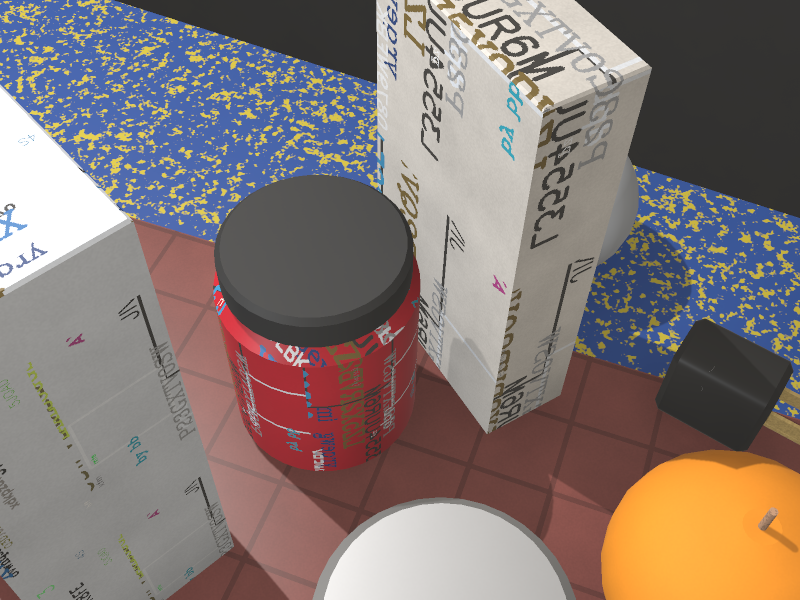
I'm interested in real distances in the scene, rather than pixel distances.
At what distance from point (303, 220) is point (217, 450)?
10.9 cm

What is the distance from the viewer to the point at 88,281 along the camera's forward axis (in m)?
0.208

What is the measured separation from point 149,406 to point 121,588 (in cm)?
8.6

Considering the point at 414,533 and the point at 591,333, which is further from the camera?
the point at 591,333

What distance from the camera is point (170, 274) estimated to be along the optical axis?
0.422 metres

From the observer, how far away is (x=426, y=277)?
363mm

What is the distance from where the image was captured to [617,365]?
396mm

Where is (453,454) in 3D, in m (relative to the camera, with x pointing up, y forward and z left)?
(-0.060, 0.371, -0.021)

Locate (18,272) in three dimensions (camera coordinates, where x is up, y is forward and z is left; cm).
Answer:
(0.6, 19.7, 7.8)

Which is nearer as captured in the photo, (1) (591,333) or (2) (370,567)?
(2) (370,567)

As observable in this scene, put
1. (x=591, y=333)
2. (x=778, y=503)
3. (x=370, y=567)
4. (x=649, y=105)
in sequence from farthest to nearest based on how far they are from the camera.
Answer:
1. (x=649, y=105)
2. (x=591, y=333)
3. (x=370, y=567)
4. (x=778, y=503)

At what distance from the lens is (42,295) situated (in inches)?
7.93

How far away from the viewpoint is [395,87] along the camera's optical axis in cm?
31.7

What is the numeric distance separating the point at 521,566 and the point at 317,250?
4.73 inches

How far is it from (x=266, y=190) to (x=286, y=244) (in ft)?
0.082

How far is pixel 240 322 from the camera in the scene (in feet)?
1.010

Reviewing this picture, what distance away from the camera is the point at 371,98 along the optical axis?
49.5 centimetres
